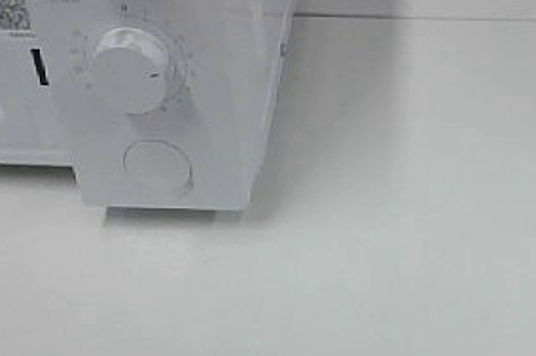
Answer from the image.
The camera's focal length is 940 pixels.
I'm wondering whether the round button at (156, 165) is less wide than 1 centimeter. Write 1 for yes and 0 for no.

0

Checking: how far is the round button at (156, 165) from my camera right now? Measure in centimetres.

49.9 centimeters

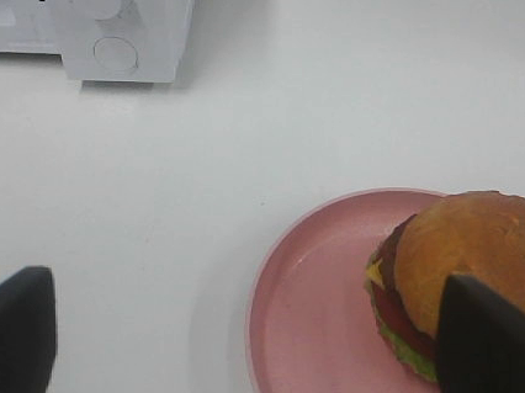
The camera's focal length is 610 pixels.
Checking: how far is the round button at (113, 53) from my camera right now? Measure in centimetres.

49.9 centimeters

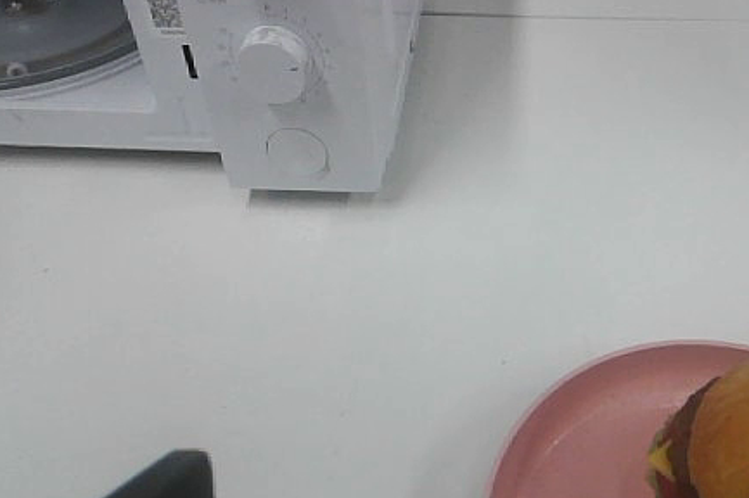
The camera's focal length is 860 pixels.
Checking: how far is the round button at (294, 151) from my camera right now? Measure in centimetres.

49.9 centimeters

